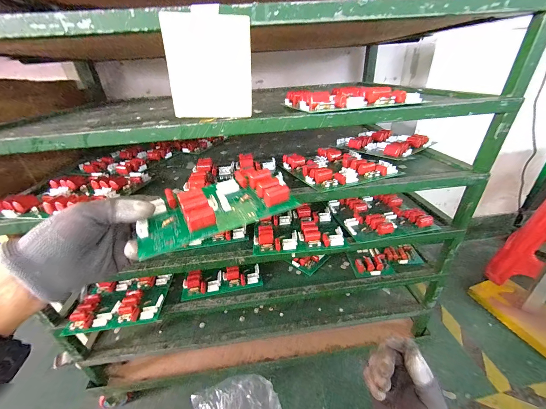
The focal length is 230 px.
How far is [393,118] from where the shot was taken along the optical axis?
1.103 feet

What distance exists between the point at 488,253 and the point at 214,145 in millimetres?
1201

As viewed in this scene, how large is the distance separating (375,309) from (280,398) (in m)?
0.34

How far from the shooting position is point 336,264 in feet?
1.90

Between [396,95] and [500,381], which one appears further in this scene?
[500,381]

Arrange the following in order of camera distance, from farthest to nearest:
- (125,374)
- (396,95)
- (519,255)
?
(519,255) > (125,374) > (396,95)

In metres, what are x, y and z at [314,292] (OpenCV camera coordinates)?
(0.089, 0.189, 0.503)

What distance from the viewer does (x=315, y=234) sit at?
0.44 meters

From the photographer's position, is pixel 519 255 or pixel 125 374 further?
pixel 519 255

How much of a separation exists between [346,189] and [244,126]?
7.52 inches

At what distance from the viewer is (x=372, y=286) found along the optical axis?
20.34 inches

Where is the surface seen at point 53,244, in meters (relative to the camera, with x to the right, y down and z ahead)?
(-0.191, 0.035, 0.204)

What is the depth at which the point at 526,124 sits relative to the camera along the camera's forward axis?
2.996 ft

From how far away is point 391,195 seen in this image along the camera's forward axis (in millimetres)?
571

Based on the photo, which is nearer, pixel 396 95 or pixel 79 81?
pixel 396 95

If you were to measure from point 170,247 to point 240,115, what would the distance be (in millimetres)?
190

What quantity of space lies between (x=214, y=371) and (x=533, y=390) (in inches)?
33.02

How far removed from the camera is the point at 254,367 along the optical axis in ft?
1.95

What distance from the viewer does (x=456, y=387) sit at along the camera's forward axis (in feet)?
2.04

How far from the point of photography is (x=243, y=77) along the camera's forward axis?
290 millimetres

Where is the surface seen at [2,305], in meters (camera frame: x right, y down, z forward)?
(-0.224, 0.083, 0.193)

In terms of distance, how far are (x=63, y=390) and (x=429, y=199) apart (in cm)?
143.6

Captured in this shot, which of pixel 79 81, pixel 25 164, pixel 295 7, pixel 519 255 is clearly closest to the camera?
pixel 295 7
